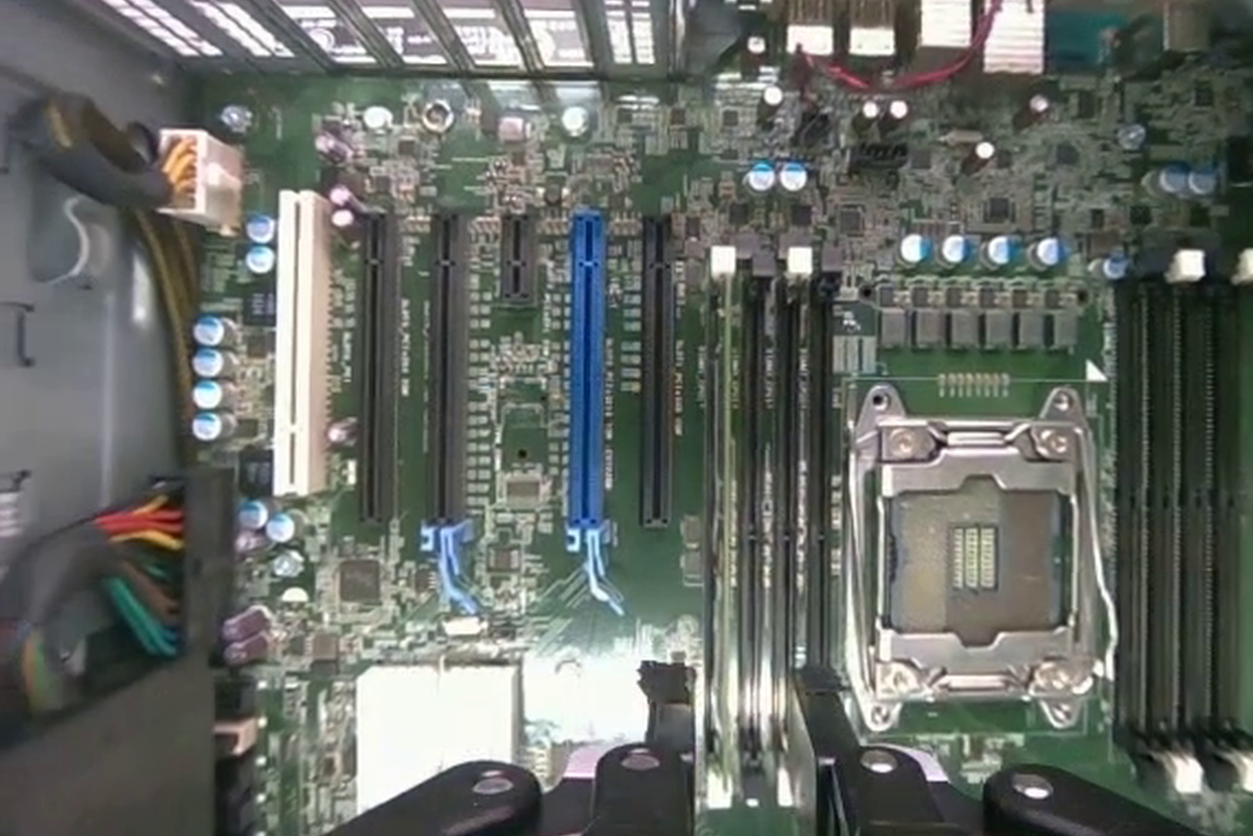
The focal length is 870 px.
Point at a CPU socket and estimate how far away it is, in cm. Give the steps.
Location: (977, 597)
Edge pixels: (974, 420), (980, 698)
Span in the image = √((980 − 974)² + (698 − 420)²) = 278 px
Physical span ≈ 8.3 cm
Distance from the camera = focal length × physical span / span in the image = 870 × 8.3 / 278 = 26.0 cm
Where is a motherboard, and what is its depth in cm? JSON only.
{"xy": [734, 382], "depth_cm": 26.0}
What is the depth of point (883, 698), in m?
0.257
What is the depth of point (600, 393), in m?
0.257
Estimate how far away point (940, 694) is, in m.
0.257
